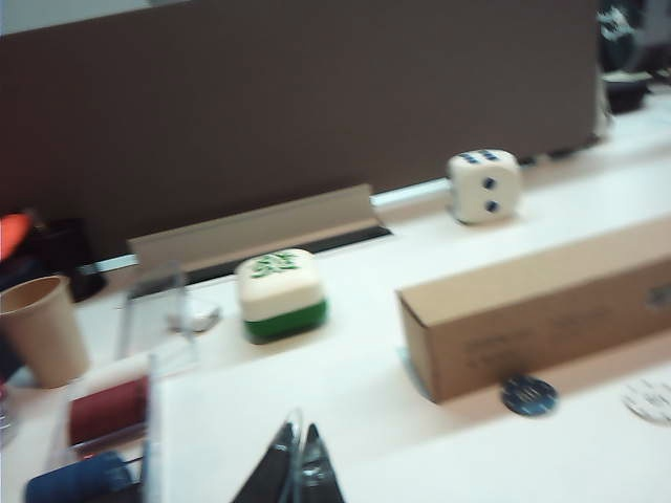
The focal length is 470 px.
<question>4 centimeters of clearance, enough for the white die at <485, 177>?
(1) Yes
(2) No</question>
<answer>2</answer>
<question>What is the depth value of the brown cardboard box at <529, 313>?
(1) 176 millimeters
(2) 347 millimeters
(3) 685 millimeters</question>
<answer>2</answer>
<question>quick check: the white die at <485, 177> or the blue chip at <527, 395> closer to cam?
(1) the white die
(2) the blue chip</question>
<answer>2</answer>
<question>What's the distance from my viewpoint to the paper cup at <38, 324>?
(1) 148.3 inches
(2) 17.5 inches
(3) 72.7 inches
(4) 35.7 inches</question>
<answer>2</answer>
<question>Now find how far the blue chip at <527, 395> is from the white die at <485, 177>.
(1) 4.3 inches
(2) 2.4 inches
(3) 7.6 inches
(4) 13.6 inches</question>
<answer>4</answer>
